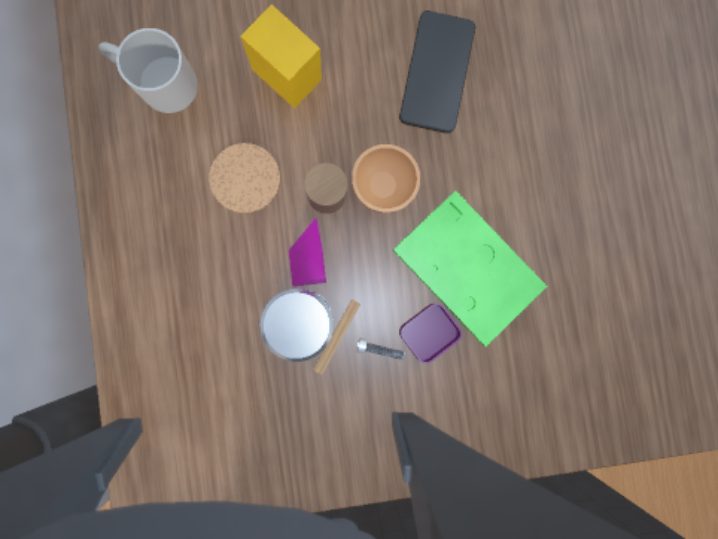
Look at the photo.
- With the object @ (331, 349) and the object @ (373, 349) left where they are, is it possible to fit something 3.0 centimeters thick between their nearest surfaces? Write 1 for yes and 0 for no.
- 0
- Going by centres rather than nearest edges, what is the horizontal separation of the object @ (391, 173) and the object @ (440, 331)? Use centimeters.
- 19.7 centimeters
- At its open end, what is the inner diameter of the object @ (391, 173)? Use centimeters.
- 7.4 centimeters
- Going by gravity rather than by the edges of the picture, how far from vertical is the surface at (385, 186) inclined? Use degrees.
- 89°
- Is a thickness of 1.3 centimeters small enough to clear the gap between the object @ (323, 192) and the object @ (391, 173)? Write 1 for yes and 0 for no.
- 0
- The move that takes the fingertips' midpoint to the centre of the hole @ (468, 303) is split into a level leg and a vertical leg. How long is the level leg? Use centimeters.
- 19.0 centimeters
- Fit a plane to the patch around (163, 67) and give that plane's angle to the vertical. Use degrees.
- 89°
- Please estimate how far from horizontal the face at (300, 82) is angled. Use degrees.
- 90°
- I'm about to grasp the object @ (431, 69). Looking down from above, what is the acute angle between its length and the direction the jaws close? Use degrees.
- 77°
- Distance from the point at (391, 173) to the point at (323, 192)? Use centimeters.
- 10.5 centimeters
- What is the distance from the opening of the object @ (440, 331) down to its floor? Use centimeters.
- 1.5 centimeters
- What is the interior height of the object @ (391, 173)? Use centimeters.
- 3.2 centimeters
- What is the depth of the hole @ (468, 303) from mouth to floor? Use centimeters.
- 0.5 centimeters
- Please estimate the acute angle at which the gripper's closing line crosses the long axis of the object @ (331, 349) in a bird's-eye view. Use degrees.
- 60°
